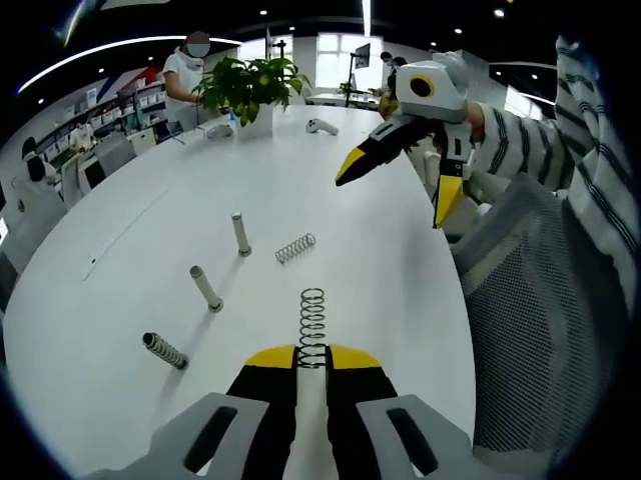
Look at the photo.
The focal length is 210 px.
Which is the more distant of the surface at <209, 176> and the surface at <381, 104>?
Answer:
surface at <381, 104>
From where this photo was taken, how far away is the surface at <198, 325>? Report lengths in centimetres.
Answer:
18
depth check: the surface at <296, 101> vs the surface at <211, 136>, which is farther
Answer:
surface at <296, 101>
